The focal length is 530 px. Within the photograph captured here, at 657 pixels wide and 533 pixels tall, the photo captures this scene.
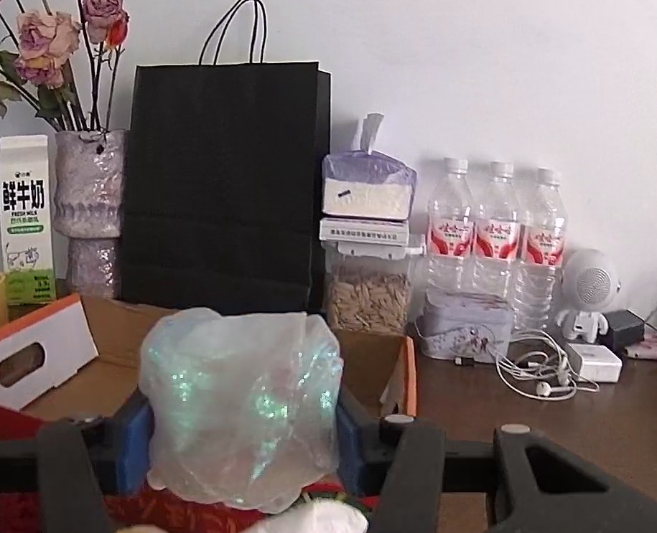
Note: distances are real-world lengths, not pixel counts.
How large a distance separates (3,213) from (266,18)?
0.449 meters

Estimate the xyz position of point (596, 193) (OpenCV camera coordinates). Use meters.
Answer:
(0.373, -0.099, 0.667)

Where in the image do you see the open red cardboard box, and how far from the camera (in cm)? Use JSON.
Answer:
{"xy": [4, 383], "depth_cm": 37.7}

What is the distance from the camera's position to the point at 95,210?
2.164 ft

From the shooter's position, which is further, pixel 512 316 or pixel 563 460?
pixel 512 316

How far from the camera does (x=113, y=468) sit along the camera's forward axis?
8.9 centimetres

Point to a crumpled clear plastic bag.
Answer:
(245, 408)

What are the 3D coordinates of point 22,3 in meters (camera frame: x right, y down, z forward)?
(-0.500, -0.456, 0.717)

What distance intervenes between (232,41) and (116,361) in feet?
1.519

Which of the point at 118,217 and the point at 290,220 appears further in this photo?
the point at 118,217

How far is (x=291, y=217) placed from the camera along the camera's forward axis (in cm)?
61.9

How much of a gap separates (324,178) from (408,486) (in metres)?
0.526

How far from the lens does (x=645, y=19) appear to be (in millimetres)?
601

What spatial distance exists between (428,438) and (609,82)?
2.347 ft

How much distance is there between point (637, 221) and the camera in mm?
663

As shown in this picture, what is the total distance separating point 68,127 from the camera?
0.641 metres

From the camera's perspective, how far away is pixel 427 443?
0.089 metres

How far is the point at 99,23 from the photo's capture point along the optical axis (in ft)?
1.761

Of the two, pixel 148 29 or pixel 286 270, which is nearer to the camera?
pixel 286 270
